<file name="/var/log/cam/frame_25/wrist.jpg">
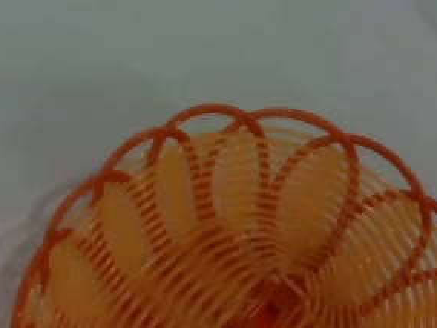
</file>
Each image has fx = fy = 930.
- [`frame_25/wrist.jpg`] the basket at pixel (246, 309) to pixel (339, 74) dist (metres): 0.155
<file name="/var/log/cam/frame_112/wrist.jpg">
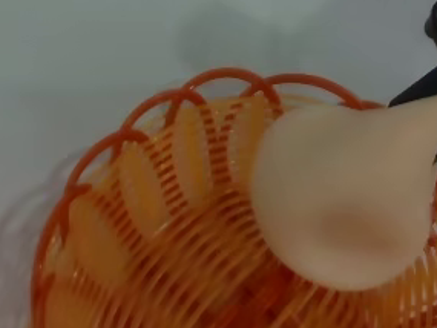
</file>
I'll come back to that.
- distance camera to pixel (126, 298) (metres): 0.289
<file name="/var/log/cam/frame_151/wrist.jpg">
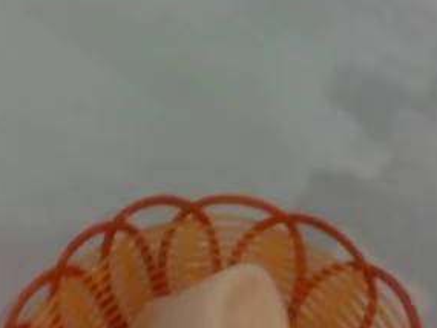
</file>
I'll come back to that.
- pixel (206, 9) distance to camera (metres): 0.531
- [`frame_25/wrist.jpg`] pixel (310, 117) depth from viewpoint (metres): 0.330
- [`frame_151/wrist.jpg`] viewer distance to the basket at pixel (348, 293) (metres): 0.358
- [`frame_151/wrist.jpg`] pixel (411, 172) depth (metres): 0.489
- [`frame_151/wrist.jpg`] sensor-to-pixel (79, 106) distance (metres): 0.435
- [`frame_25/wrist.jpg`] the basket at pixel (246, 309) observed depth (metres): 0.314
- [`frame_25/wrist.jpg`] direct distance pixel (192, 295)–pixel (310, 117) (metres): 0.074
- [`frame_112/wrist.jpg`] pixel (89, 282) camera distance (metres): 0.279
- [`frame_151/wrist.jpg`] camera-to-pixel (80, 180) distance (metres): 0.402
